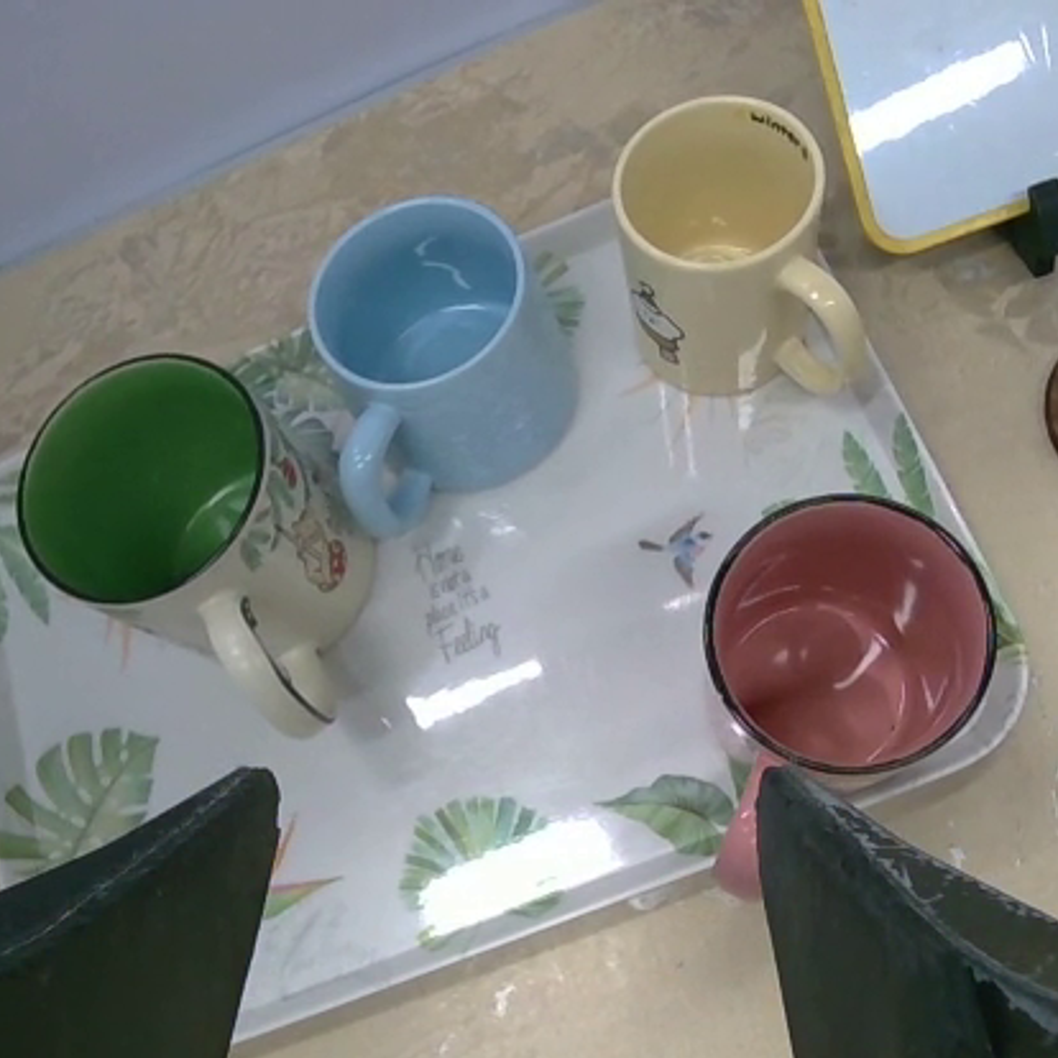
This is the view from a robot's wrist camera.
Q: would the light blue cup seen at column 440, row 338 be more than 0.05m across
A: yes
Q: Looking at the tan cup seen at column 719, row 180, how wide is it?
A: The real-world width of the tan cup seen at column 719, row 180 is close to 0.072m.
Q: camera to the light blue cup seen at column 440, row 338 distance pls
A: The distance between the camera and the light blue cup seen at column 440, row 338 comes out to 0.480m.
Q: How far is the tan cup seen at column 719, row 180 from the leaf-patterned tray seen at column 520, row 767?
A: Measured in 3D, the distance from the tan cup seen at column 719, row 180 to the leaf-patterned tray seen at column 520, row 767 is 0.262m.
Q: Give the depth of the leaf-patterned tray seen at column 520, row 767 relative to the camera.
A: The leaf-patterned tray seen at column 520, row 767 lies at roughly 0.424m from the camera.
